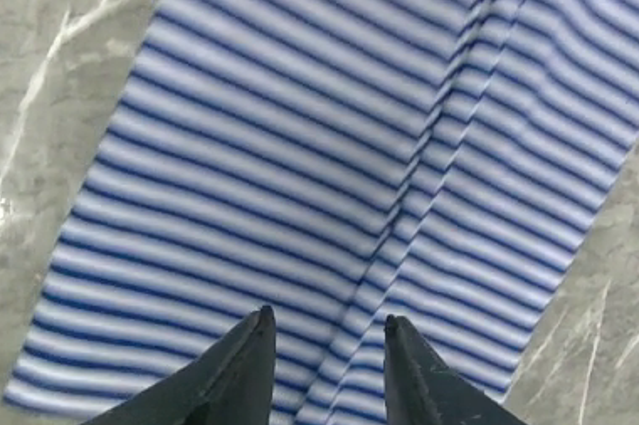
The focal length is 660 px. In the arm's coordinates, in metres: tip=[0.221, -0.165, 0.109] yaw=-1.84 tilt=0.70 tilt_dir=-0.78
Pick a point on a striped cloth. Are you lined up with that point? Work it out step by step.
Striped cloth: pixel (402, 61)
Where the gripper would land, going straight down: (236, 227)
Offset right in the image ≈ 0.064 m
Offset up in the image ≈ 0.058 m
Image right, in the arm's axes = (cos(yaw), sin(yaw)) = (cos(-1.84), sin(-1.84)) = (-0.266, -0.964)
Image up, in the arm's axes = (-sin(yaw), cos(yaw)) = (0.964, -0.266)
Move = offset right * image right + offset up * image up = 0.064 * (-0.266, -0.964) + 0.058 * (0.964, -0.266) = (0.039, -0.077) m
Target = tip + move = (0.221, -0.165) + (0.039, -0.077) = (0.260, -0.242) m
Length of the move = sqrt(0.039^2 + (-0.077)^2) = 0.086 m
Lined up (within 0.02 m)? 0.086 >= 0.02, so no
